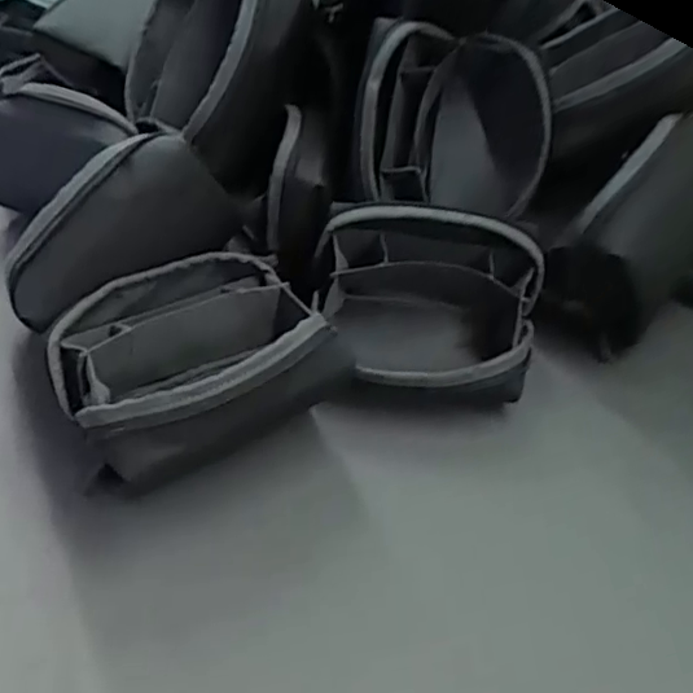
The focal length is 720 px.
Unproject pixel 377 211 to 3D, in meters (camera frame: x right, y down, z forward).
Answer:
(0.023, -0.098, 0.528)

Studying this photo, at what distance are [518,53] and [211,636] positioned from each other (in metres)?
0.48

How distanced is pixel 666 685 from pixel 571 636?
6.7 cm

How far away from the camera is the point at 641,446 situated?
0.53m

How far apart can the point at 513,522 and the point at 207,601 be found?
22.7cm

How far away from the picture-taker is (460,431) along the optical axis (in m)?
0.52

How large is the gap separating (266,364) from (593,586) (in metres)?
0.30

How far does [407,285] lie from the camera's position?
55.2 cm

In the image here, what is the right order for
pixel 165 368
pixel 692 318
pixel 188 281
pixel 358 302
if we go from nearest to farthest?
pixel 165 368 → pixel 188 281 → pixel 358 302 → pixel 692 318

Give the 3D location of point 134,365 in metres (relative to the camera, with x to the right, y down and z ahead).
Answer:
(-0.134, 0.012, 0.453)

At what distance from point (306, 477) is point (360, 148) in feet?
0.86

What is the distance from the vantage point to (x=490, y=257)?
543 millimetres

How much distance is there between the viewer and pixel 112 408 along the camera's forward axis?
0.39 meters

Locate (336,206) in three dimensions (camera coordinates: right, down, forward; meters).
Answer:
(-0.008, -0.103, 0.536)

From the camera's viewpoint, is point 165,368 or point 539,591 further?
point 539,591

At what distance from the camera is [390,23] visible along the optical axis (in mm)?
549

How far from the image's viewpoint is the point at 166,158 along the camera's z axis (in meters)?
0.47

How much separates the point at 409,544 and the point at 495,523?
0.07 meters

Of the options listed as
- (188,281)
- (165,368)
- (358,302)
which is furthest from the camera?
(358,302)

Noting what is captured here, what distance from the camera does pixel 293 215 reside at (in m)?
0.56

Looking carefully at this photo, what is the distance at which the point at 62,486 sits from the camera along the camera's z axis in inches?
18.70

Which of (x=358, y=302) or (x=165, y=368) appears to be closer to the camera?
(x=165, y=368)

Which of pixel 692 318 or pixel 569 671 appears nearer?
pixel 569 671
